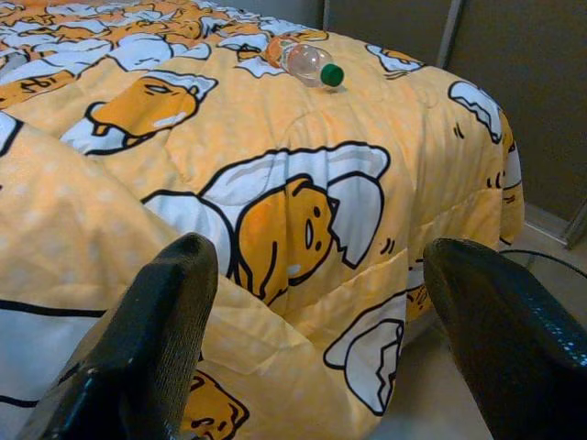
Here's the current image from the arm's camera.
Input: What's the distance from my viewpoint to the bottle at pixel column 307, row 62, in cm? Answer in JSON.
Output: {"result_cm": 55.3}
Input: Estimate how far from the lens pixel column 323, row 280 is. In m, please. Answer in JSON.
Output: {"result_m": 0.438}
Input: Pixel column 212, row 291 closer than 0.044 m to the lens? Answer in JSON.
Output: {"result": false}
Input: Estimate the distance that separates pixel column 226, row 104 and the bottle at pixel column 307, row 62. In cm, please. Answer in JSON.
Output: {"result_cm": 15.5}
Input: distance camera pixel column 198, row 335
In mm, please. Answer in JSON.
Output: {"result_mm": 88}
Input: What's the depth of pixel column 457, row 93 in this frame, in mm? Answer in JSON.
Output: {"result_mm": 585}
